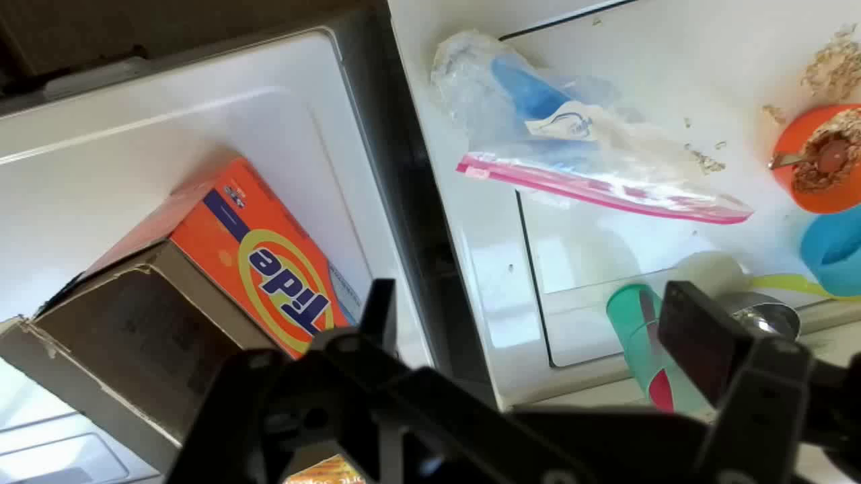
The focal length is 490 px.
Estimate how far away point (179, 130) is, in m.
0.489
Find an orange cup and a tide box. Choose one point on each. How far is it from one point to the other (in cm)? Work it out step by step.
Orange cup: at (838, 199), depth ~ 52.6 cm
Tide box: at (216, 283), depth ~ 36.9 cm
Gap across the image ~ 59.8 cm
Depth gap = 52.6 - 36.9 = 15.7 cm
Total distance = sqrt(gap across the image**2 + depth gap**2) = sqrt(59.8**2 + 15.7**2) = 61.8 cm
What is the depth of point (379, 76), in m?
0.615
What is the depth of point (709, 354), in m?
0.131
